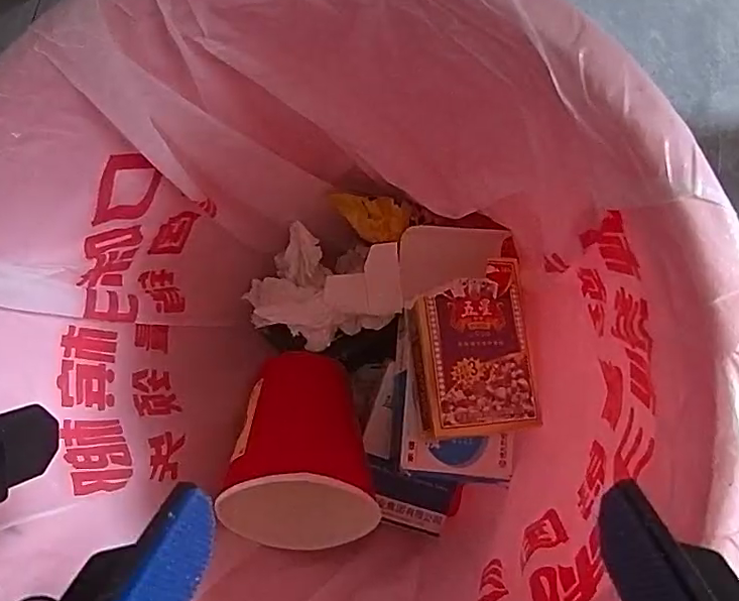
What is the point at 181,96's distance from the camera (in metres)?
0.195

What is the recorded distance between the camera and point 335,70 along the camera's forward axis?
0.183m

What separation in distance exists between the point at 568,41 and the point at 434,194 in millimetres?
160

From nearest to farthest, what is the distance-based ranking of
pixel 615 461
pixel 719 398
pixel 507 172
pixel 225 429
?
1. pixel 719 398
2. pixel 615 461
3. pixel 507 172
4. pixel 225 429

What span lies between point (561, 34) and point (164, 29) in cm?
11.2

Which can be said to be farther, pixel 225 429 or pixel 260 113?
pixel 225 429

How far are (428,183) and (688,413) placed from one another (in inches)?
6.50

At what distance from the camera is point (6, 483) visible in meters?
0.120

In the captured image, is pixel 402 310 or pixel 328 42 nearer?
pixel 328 42

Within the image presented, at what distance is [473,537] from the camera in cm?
26.9

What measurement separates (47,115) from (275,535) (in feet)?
0.705

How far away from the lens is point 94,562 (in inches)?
3.38

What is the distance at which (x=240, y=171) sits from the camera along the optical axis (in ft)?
0.835

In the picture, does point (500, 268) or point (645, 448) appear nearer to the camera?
point (645, 448)

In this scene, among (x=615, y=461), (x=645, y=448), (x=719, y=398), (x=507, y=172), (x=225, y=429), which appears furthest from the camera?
(x=225, y=429)

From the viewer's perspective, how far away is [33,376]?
0.222m

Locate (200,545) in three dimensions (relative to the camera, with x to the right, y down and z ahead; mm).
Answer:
(-32, 45, 105)

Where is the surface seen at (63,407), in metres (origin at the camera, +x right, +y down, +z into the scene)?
(-0.129, 0.044, 0.235)

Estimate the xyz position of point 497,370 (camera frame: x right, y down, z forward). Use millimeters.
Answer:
(61, 34, 292)

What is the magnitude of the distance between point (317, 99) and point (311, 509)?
7.00 inches

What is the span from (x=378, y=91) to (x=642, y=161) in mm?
99

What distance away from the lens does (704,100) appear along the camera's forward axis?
1.157 ft

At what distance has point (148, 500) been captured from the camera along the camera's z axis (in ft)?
0.834
